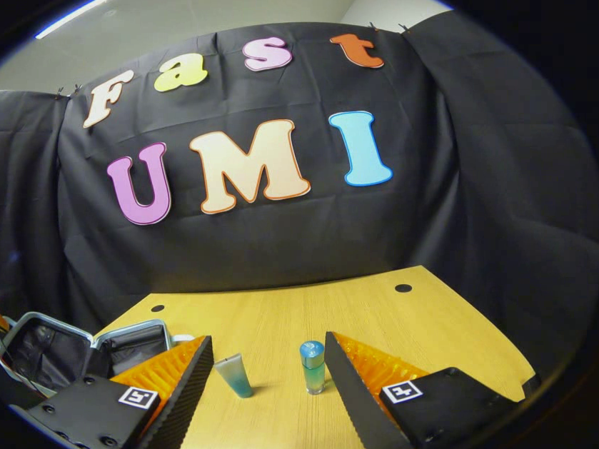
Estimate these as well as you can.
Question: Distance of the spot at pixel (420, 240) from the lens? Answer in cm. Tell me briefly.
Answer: Its depth is about 79.5 cm.

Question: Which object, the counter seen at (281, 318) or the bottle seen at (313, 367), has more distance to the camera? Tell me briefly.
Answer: It's the counter.

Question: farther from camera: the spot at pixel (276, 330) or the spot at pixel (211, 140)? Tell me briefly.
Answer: That would be the spot at pixel (211, 140).

